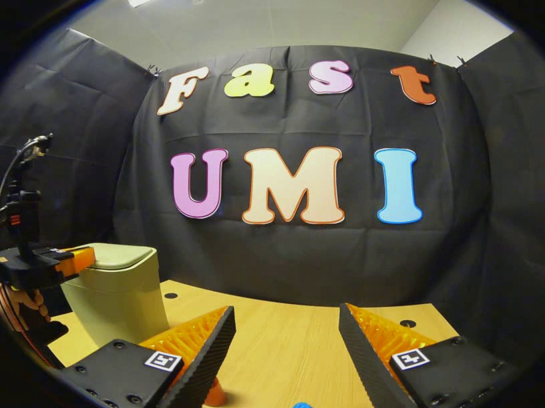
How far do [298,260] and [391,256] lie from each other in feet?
0.982

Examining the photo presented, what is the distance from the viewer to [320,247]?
2.144 feet

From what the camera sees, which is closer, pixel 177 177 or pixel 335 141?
pixel 335 141

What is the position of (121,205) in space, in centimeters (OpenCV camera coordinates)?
(-73.1, -1.9, 88.0)

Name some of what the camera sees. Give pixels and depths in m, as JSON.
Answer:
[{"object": "bin", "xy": [118, 293], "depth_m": 0.259}, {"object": "light wooden desk", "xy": [274, 347], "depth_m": 0.416}]

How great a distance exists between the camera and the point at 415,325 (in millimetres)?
434

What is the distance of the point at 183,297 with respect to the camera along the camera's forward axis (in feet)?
2.228

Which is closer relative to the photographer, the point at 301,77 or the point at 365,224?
the point at 365,224

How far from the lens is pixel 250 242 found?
72.5 centimetres

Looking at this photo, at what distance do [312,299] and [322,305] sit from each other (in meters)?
0.045

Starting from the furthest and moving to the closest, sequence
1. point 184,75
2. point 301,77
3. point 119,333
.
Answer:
1. point 184,75
2. point 301,77
3. point 119,333

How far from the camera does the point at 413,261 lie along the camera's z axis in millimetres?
568

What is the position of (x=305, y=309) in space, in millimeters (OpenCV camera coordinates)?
(105, 382, 625)

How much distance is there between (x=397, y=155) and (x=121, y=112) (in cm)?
132.3

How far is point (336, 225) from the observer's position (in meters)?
0.646

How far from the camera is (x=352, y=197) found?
0.644 meters

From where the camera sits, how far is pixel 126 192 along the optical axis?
88.8cm

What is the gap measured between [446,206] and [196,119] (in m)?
1.039
